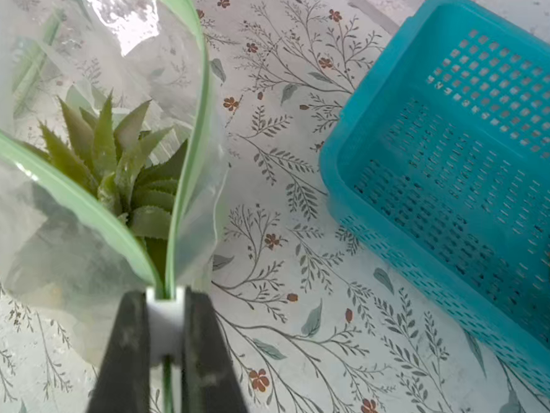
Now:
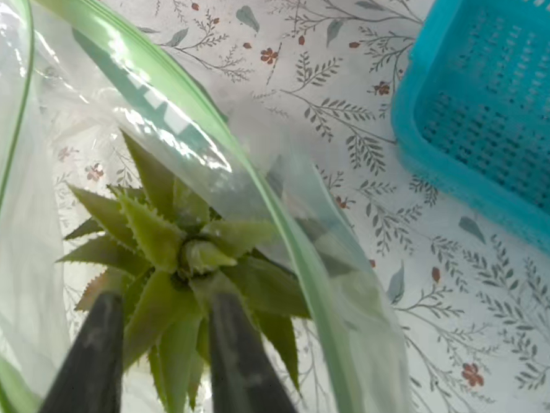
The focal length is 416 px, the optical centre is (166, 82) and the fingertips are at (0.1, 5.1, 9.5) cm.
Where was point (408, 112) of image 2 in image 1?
[333, 158]
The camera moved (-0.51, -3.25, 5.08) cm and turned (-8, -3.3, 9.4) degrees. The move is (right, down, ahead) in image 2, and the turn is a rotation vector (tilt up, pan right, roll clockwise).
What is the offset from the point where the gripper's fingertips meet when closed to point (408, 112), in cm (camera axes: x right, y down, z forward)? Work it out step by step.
In image 1: (333, 158)
Lens distortion: small
Corrected for the turn = (333, 158) rotated by (8, 3.3, -9.4) degrees = (365, 70)
Shift in x = 365 - 408 = -43 px
Pixels from centre = 365 - 166 = 199 px
Depth = (focal length × move right - pixels from centre × move ahead) / shift = (416 × (-0.51) - 199 × 5.08) / (-43) = (-212.16 - 1010.92) / (-43) = -1223.08 / (-43) = 28.4 cm
Right of the camera ≈ 16.6 cm
Down from the camera ≈ 1.9 cm
Offset = (right, down, depth) - fingertips = (16.6, 1.9, 28.4) - (0.1, 5.1, 9.5) = (16.5, -3.2, 18.9) cm
Between the fingers? no
